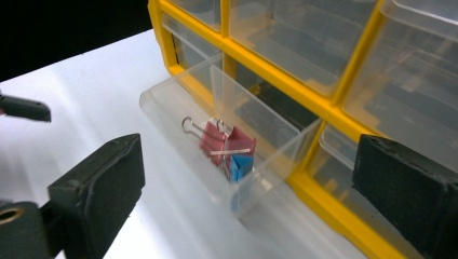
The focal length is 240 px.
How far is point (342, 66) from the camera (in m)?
0.148
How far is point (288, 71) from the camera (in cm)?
18.5
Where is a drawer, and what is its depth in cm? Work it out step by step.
Pixel: (180, 99)
Opposite edges: (187, 70), (281, 180)
Apparent size = √((281 - 187)² + (180 - 70)²) = 145 px
Actual size ≈ 13.4 cm
Depth = focal length · actual size / apparent size = 240 · 13.4 / 145 = 22.2 cm
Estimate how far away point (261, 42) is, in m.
0.192
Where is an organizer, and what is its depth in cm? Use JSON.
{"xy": [357, 56], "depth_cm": 13.3}
